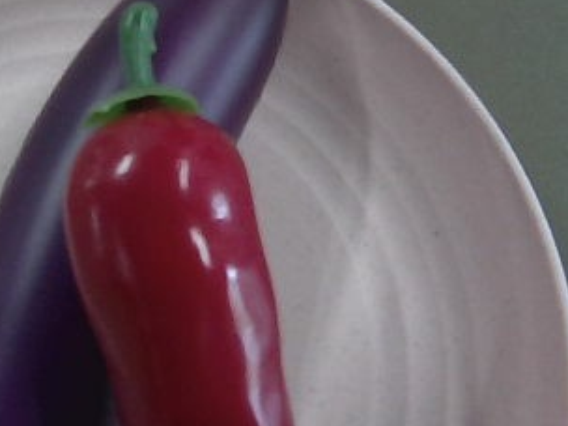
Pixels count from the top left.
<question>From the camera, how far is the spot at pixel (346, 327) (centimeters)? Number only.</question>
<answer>21.4</answer>
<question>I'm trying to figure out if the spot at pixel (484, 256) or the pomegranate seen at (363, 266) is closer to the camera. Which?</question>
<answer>pomegranate not found</answer>
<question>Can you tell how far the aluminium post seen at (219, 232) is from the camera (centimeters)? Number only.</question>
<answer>no aluminium post in this image</answer>
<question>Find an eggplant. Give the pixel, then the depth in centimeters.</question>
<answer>(19, 369), 15.7 cm</answer>
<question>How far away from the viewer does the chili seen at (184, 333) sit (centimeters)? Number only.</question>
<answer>13.0</answer>
